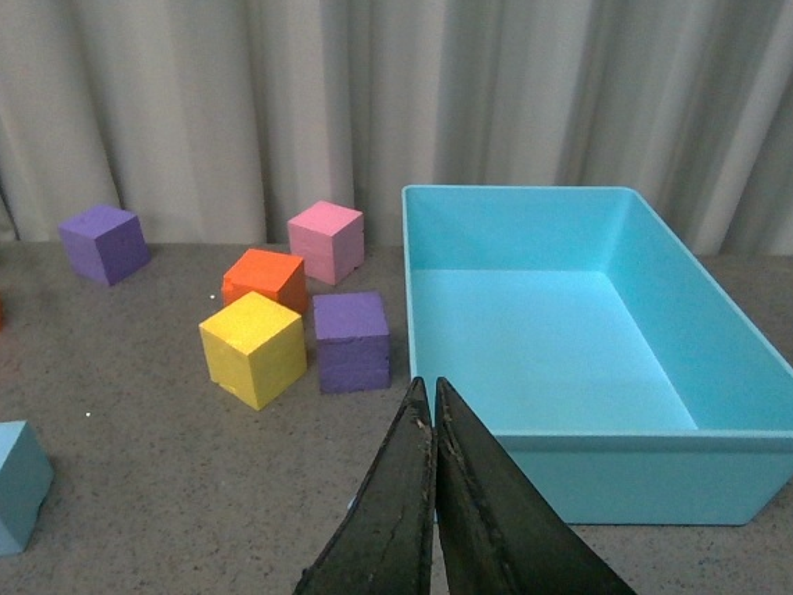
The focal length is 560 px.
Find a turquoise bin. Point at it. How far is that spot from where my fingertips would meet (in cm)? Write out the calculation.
Where the fingertips would meet: pixel (413, 392), depth ~ 10.0 cm
Turquoise bin: pixel (639, 399), depth ~ 45.3 cm
Forward = object depth - fingertip depth = 45.3 - 10.0 = 35.3 cm
Right of the fingertips ~ 21.4 cm
Down from the fingertips ~ 8.6 cm
Straight-line distance = sqrt(forward**2 + right**2 + down**2) = sqrt(35.3**2 + 21.4**2 + 8.6**2) = 42.2 cm
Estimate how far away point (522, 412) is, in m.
0.442
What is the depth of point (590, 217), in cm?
58.5
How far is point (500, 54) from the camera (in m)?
0.608
